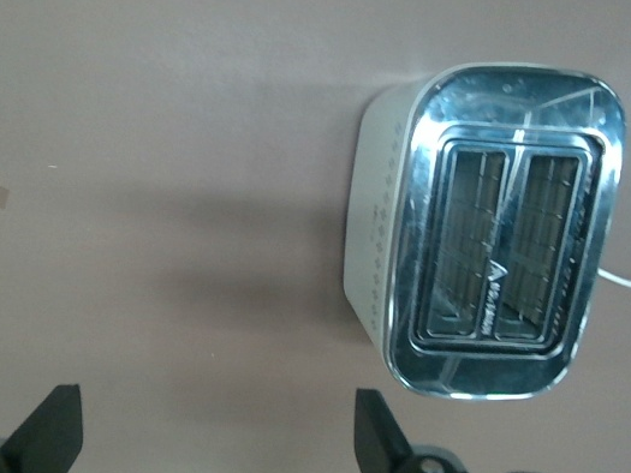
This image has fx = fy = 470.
From the end effector fingertips to the toaster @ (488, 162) it is 28 centimeters.
